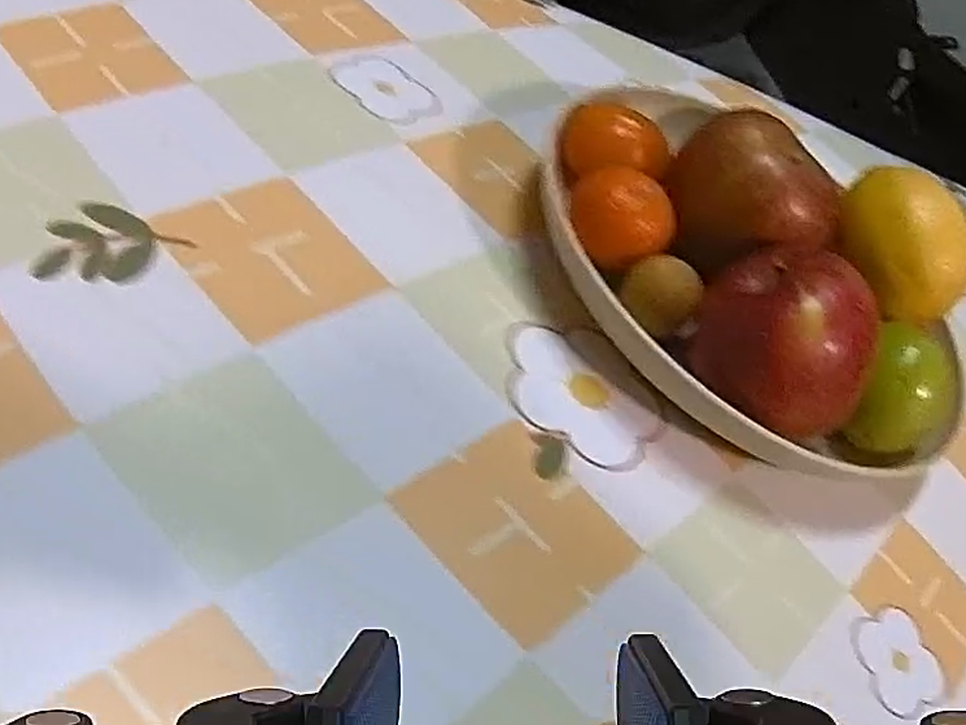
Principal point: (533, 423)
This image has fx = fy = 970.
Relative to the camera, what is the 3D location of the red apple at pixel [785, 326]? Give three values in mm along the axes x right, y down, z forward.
(82, -32, 281)
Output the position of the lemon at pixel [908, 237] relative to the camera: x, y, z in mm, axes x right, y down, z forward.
(143, -71, 325)
